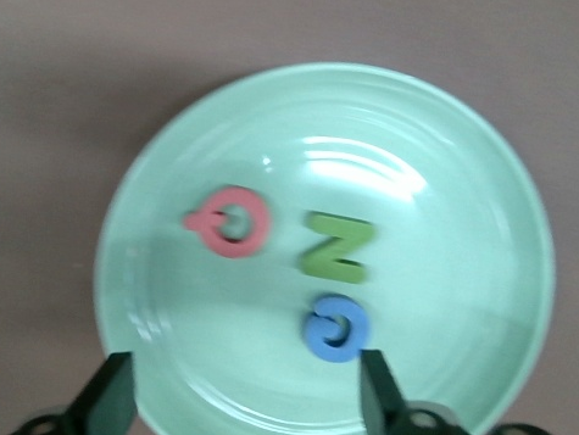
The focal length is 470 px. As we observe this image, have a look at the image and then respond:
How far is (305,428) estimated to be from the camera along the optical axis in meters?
0.234

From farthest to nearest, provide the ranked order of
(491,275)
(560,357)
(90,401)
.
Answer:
(560,357) → (491,275) → (90,401)

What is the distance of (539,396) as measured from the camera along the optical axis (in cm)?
25.1

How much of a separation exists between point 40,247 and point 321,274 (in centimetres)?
13.1

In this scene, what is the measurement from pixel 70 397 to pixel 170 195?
11.7 centimetres

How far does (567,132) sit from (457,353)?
0.387 ft

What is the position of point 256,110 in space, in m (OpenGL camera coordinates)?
(-0.014, 0.045, -0.197)

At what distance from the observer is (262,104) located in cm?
19.6

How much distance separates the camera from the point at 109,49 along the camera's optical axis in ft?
0.661

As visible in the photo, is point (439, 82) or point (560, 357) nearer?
point (439, 82)

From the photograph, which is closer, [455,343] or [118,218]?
[118,218]

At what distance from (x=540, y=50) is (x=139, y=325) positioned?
222mm

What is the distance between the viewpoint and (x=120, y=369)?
0.460ft

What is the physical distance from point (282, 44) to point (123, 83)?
0.238 feet

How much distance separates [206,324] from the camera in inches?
8.83

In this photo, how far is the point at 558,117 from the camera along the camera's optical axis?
0.222 m

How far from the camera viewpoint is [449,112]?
0.198 meters

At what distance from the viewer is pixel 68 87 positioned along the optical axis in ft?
0.667

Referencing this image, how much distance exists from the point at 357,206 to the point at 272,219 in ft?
0.130

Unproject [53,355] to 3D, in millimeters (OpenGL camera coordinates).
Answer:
(-115, -67, -228)

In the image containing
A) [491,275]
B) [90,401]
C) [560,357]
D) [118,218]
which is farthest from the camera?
[560,357]

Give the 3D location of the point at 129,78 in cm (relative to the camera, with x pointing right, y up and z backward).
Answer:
(-7.1, 6.2, -20.5)
